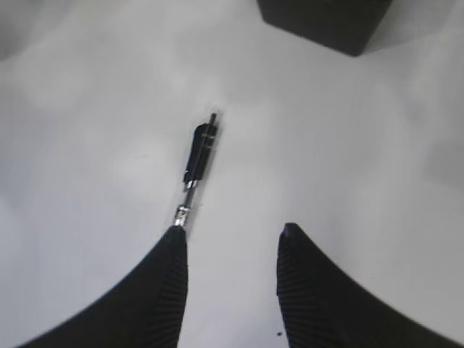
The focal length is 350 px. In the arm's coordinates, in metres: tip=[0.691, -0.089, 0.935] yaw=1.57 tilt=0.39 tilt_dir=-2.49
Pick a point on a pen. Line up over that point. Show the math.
Pen: pixel (199, 155)
Spot straight below the gripper: (274, 172)
Gap right in the picture ≈ -0.055 m
Gap up in the picture ≈ 0.012 m
Picture right, in the arm's axes = (cos(yaw), sin(yaw)) = (cos(1.57), sin(1.57)) = (0.001, 1.000)
Picture up, in the arm's axes = (-sin(yaw), cos(yaw)) = (-1.000, 0.001)
Move = gap right × picture right + gap up × picture up = -0.055 × (0.001, 1.000) + 0.012 × (-1.000, 0.001) = (-0.012, -0.055) m
New position = tip + move = (0.691, -0.089) + (-0.012, -0.055) = (0.679, -0.144) m
Length of the move = √((-0.012)² + (-0.055)²) = 0.056 m
Lined up before the move (within 0.02 m)? 0.056 ≥ 0.02, so no
